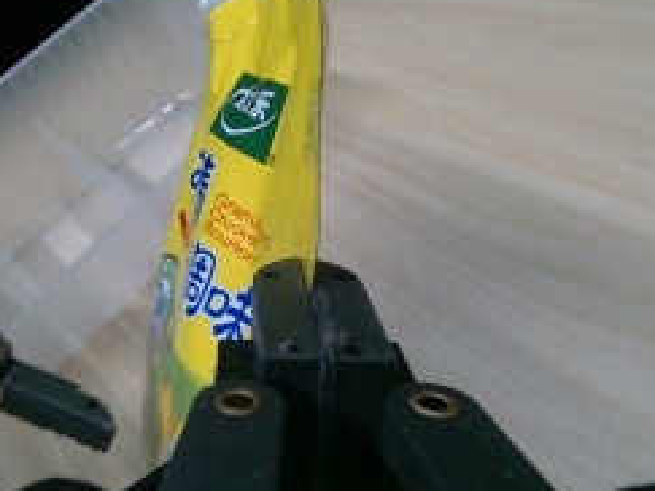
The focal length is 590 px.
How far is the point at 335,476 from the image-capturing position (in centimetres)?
7.9

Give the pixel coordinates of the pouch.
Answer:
[246, 195]

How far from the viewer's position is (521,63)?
1.143 ft

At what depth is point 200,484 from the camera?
0.055m

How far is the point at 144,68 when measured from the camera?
0.407m

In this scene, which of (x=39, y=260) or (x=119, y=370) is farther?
(x=39, y=260)

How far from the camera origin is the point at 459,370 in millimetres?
241

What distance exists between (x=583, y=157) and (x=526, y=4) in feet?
0.457

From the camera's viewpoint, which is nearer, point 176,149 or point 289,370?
point 289,370

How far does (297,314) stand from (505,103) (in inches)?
10.85

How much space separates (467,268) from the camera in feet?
0.889

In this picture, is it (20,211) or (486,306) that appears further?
(20,211)

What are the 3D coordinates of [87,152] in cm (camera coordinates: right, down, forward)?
(-16.9, -6.6, 39.5)

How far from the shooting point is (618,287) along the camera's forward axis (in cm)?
24.6

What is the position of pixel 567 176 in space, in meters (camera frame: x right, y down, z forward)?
(0.108, -0.031, 0.288)

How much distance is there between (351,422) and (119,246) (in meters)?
0.235

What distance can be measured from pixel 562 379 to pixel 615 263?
2.23 inches

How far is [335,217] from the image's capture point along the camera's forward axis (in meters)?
0.315
